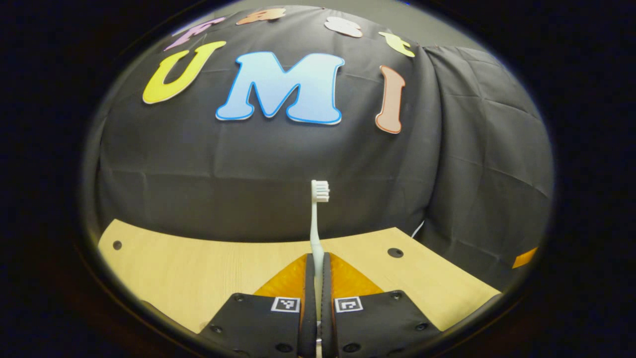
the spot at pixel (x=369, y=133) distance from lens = 53.7 cm.
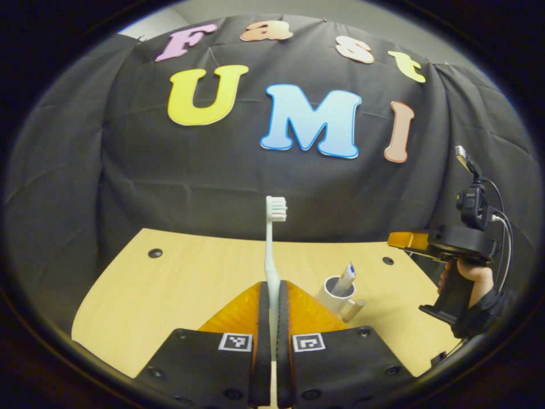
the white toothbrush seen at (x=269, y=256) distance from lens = 15.3 cm.
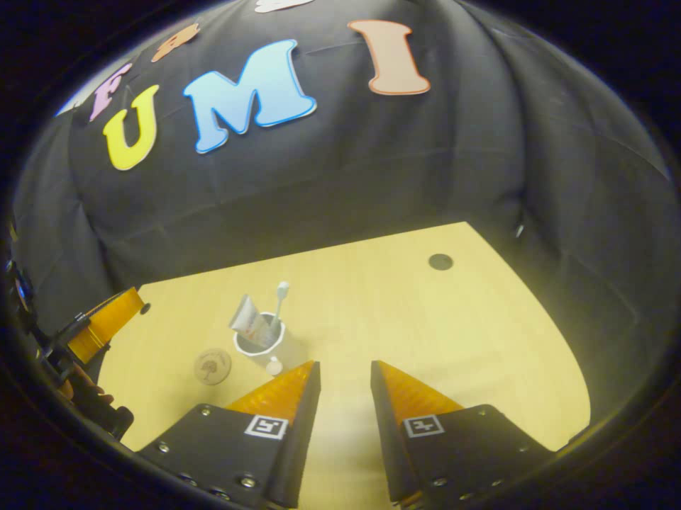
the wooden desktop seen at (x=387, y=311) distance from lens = 39.0 cm.
